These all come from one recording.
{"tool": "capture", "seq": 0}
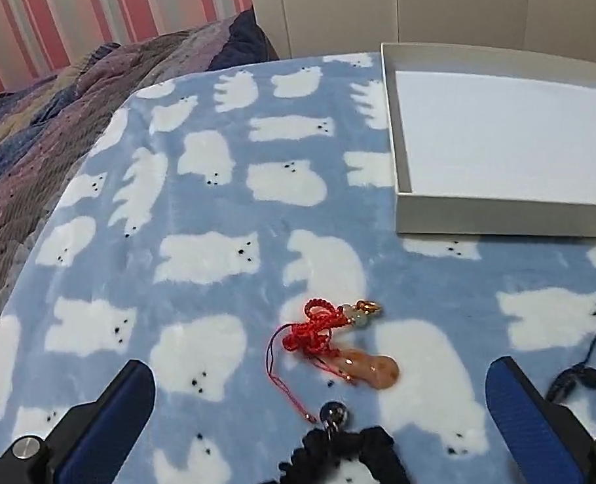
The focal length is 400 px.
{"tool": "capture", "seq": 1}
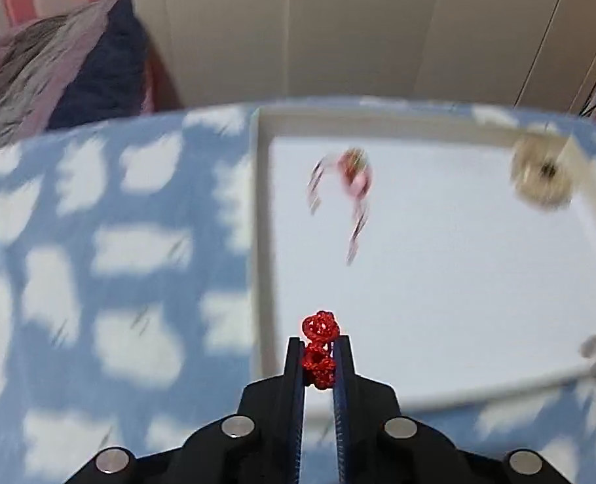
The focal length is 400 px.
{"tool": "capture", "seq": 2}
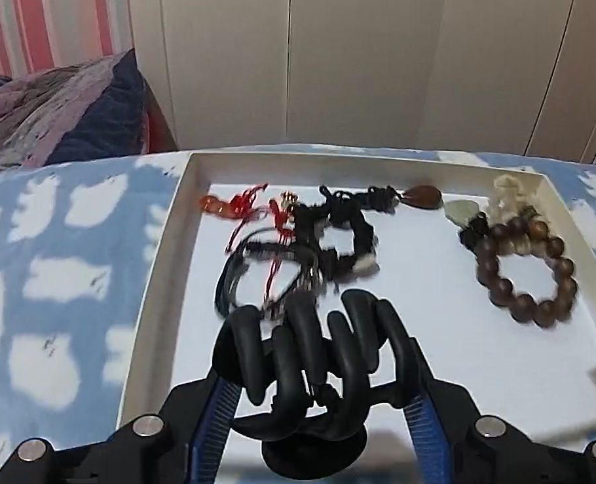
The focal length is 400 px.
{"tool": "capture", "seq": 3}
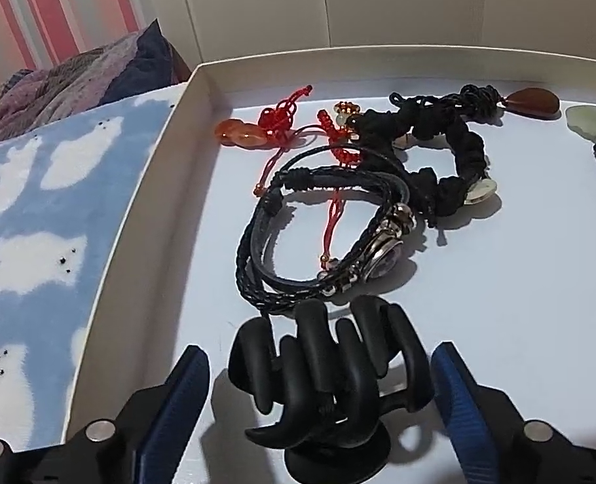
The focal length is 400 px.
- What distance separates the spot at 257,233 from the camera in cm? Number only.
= 15.7
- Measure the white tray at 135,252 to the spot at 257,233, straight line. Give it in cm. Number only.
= 4.7
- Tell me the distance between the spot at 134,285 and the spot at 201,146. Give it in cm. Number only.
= 9.4
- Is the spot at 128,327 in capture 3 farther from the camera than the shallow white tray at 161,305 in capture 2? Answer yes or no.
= No.
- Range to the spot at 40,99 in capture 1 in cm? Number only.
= 72.1
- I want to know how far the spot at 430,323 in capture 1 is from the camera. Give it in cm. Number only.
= 26.2
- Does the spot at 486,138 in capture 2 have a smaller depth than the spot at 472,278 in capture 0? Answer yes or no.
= No.
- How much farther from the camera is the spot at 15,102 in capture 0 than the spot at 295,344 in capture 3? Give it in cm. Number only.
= 116.4
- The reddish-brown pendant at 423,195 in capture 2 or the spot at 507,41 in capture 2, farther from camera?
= spot at 507,41 in capture 2
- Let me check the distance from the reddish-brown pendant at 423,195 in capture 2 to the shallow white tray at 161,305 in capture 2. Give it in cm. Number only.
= 22.9
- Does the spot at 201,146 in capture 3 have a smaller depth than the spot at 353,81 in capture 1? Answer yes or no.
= Yes.
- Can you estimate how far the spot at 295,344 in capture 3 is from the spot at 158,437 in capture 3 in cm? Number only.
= 3.8
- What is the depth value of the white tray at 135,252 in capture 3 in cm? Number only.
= 13.8
